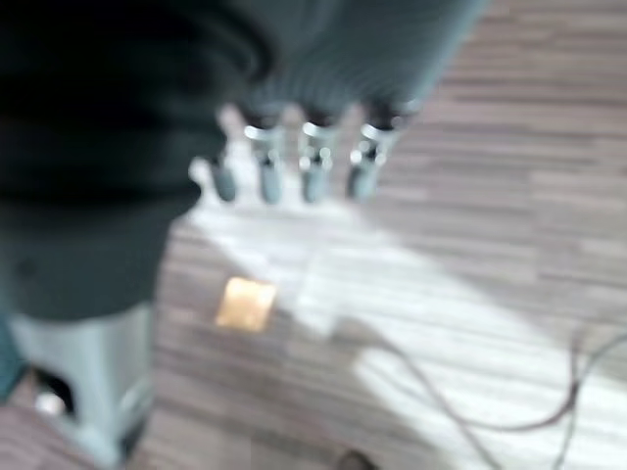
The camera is 49.4 cm above the floor.
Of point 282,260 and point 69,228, point 69,228 is higher.
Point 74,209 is 45.2 cm above the floor.
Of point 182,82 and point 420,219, point 182,82 is higher.
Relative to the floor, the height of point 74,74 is 46.6 cm.
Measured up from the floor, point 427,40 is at 43.5 cm.
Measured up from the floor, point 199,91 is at 45.4 cm.
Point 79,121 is 46.1 cm above the floor.
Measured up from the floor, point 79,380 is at 42.8 cm.
